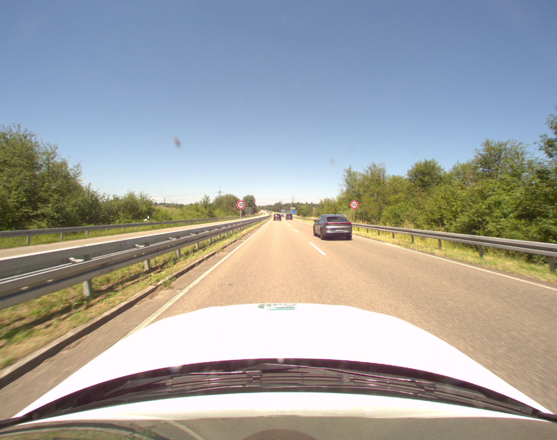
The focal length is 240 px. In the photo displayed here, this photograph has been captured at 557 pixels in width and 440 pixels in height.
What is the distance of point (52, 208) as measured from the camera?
668 inches

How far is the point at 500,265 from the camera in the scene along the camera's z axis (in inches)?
262

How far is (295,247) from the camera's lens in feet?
36.3

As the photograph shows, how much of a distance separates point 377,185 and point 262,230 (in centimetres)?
1555

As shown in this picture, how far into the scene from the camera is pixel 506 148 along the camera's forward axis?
13312mm

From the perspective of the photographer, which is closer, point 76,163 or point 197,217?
point 76,163

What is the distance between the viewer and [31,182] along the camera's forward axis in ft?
57.0

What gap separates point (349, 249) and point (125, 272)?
8.06 m

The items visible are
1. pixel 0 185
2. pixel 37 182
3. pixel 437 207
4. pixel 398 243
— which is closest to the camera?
pixel 398 243

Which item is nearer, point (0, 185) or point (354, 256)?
point (354, 256)

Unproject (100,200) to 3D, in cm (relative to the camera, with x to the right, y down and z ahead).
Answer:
(-1951, -213, 2591)

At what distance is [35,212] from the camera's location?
61.0ft

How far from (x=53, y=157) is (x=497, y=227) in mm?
29142

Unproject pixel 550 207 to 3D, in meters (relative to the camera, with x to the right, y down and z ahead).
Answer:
(9.56, -0.44, 8.61)

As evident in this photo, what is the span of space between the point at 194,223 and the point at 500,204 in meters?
35.7

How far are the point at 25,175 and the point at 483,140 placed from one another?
97.3ft

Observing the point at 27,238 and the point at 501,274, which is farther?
the point at 27,238

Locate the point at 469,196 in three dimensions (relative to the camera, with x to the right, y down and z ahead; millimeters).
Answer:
(9414, -1156, 11965)

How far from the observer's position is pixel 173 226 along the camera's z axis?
29715mm

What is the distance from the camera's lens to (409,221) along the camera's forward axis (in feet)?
57.1

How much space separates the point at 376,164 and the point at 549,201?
21589 mm

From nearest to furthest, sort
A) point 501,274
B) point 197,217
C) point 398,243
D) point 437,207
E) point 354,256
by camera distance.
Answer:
point 501,274, point 354,256, point 398,243, point 437,207, point 197,217

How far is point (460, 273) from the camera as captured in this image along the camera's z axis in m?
6.03
